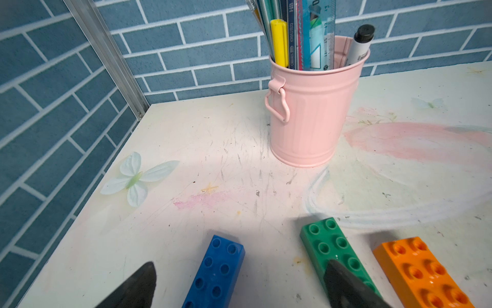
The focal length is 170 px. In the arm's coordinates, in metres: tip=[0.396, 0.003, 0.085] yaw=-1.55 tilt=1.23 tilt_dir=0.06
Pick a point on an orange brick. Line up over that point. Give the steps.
Orange brick: pixel (421, 280)
Spot straight below the gripper: (251, 292)
Gap right in the image: about 0.129 m
Gap up in the image: about 0.000 m
Image right, in the arm's axes = (cos(yaw), sin(yaw)) = (cos(-1.55), sin(-1.55)) = (0.021, -1.000)
Image up, in the arm's axes = (-sin(yaw), cos(yaw)) = (1.000, 0.021)
Move = gap right * image right + gap up * image up = 0.129 * (0.021, -1.000) + 0.000 * (1.000, 0.021) = (0.003, -0.129) m
New position = tip + move = (0.396, 0.003) + (0.003, -0.129) = (0.399, -0.126) m
Distance to move = sqrt(0.003^2 + (-0.129)^2) = 0.129 m
Lined up before the move (within 0.02 m)? 0.129 >= 0.02, so no
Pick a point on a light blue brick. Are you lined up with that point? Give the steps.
Light blue brick: pixel (212, 75)
Spot straight below the gripper: (251, 292)
Gap right in the image: about -0.072 m
Gap up in the image: about 0.400 m
Image right, in the arm's axes = (cos(yaw), sin(yaw)) = (cos(-1.55), sin(-1.55)) = (0.021, -1.000)
Image up, in the arm's axes = (-sin(yaw), cos(yaw)) = (1.000, 0.021)
Move = gap right * image right + gap up * image up = -0.072 * (0.021, -1.000) + 0.400 * (1.000, 0.021) = (0.398, 0.080) m
New position = tip + move = (0.396, 0.003) + (0.398, 0.080) = (0.794, 0.083) m
Distance to move = sqrt(0.398^2 + 0.080^2) = 0.406 m
Lined up (within 0.02 m)? 0.406 >= 0.02, so no
